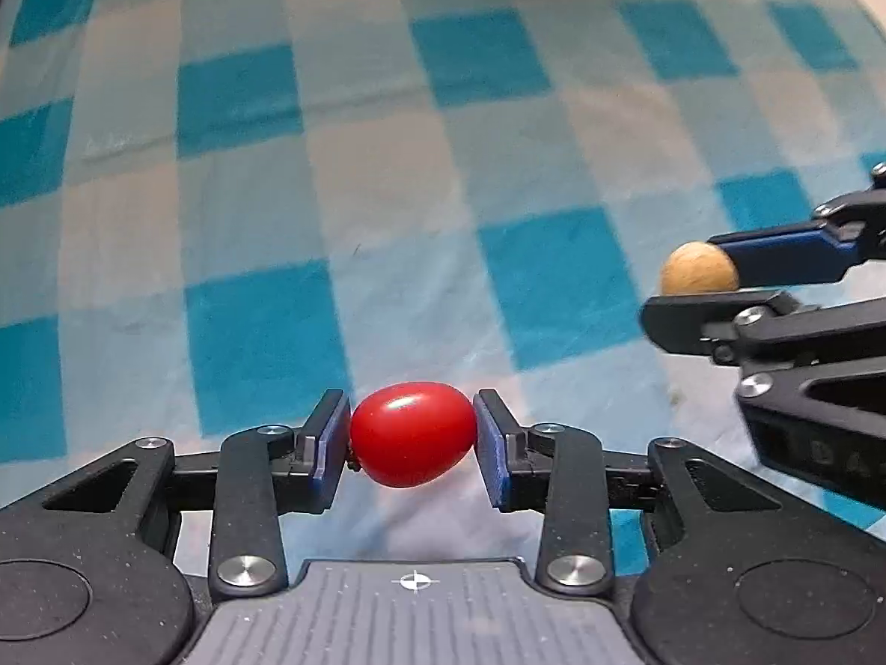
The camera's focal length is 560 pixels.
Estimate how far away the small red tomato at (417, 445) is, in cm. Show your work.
True size ≈ 2.6 cm
Edge pixels: (397, 384), (429, 480)
Apparent size = √((429 - 397)² + (480 - 384)²) = 101 px
Distance from the camera = focal length · true size / apparent size = 560 · 2.6 / 101 = 14.4 cm
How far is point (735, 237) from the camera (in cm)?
15.3
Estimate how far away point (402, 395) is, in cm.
14.0
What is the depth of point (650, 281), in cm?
20.5
